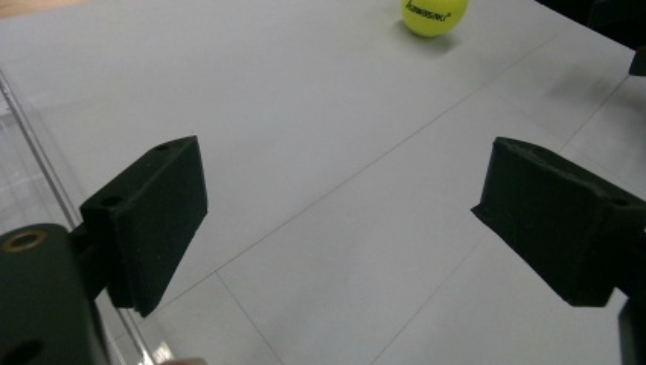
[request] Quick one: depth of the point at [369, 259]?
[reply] 21 cm.
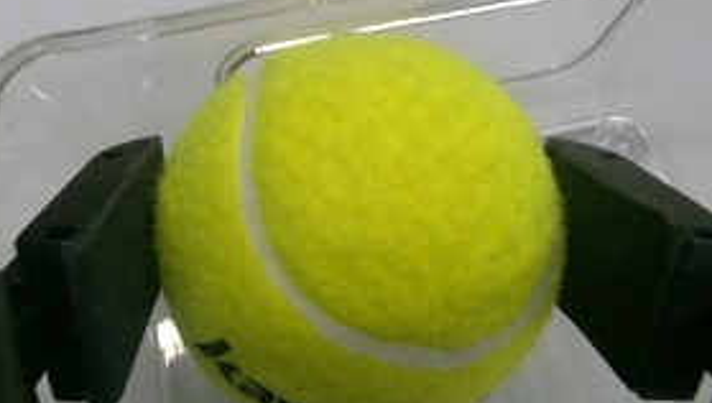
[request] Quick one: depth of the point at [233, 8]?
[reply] 9 cm.
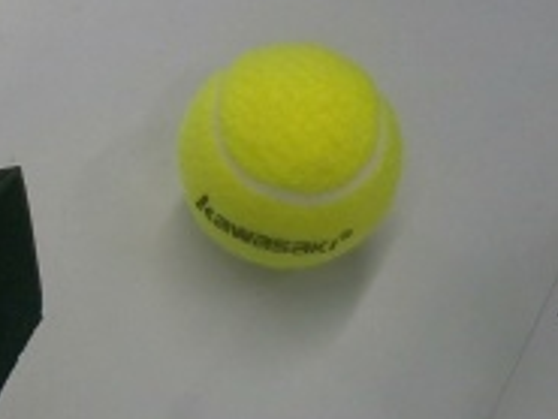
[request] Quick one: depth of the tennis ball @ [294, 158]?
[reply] 17 cm.
